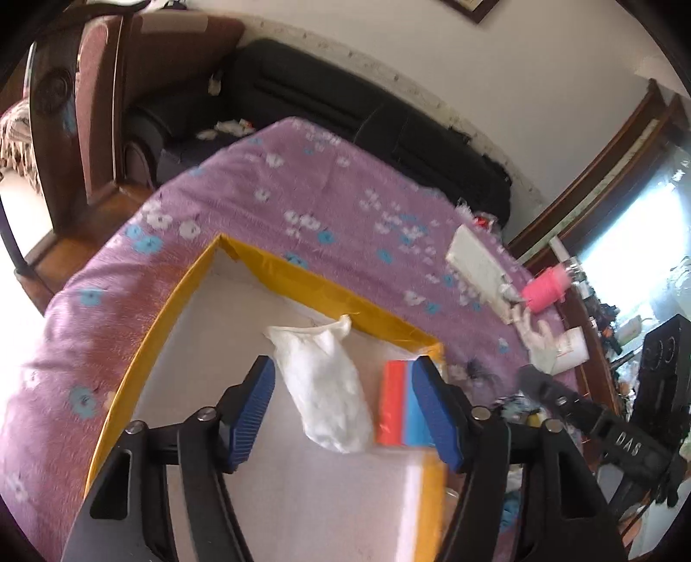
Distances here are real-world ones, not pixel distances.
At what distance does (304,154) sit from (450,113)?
1352mm

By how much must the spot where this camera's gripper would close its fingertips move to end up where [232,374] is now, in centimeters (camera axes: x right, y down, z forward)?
(-8.2, 2.7, 4.6)

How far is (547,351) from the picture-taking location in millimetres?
419

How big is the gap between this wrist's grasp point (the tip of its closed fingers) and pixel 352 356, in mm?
108

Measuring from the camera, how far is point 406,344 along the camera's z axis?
0.259 metres

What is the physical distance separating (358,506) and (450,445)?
0.150m

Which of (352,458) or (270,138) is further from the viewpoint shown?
(270,138)

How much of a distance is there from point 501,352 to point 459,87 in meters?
1.528

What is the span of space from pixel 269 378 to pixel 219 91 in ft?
4.850

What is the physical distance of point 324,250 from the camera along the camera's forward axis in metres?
0.306

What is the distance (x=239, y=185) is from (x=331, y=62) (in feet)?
4.400

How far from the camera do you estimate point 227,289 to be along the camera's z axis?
206 millimetres

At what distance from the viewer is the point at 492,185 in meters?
1.323

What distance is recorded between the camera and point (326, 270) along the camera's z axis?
11.26 inches

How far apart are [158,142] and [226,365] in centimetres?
107.6

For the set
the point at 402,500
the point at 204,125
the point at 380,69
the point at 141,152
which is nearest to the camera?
the point at 402,500

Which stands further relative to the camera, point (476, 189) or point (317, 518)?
point (476, 189)

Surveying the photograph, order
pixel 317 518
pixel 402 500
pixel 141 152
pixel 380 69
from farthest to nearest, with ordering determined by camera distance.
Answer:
pixel 380 69 > pixel 141 152 > pixel 402 500 > pixel 317 518

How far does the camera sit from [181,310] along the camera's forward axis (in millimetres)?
165

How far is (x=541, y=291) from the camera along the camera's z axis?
0.531 meters

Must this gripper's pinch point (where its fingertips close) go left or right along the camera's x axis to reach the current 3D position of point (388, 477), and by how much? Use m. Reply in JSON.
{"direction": "right", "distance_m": 0.038}

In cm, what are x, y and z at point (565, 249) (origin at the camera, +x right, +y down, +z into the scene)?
(133.6, -24.7, 117.1)

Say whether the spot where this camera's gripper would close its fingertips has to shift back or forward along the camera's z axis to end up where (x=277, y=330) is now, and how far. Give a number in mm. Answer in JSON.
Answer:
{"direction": "forward", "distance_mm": 72}

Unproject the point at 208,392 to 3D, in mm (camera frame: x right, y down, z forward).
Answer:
(-95, 72, 159)

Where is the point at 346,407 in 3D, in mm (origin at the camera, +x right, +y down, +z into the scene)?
(2, 86, 183)

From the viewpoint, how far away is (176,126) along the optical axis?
0.762 m
